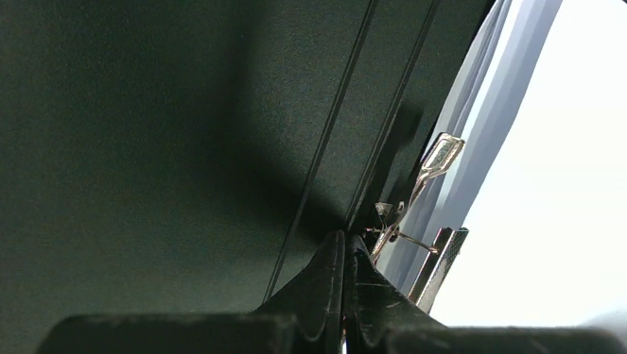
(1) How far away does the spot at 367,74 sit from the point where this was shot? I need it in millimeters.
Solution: 131 mm
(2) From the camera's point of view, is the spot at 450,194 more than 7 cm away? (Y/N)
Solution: Y
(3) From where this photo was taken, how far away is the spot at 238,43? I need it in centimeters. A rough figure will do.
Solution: 11 cm
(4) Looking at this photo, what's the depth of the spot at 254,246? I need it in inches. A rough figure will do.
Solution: 6 in
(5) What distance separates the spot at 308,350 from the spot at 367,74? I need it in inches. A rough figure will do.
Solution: 4 in
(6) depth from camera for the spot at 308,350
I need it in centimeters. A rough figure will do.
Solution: 4 cm
